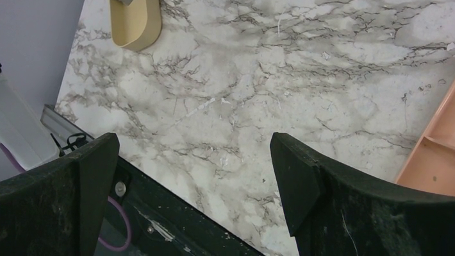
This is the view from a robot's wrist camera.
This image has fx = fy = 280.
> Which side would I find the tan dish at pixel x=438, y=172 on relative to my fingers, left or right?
Right
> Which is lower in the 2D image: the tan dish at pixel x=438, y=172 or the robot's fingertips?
The tan dish at pixel x=438, y=172
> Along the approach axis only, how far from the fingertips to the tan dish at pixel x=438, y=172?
1.6in
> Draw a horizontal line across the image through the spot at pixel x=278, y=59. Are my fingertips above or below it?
Below
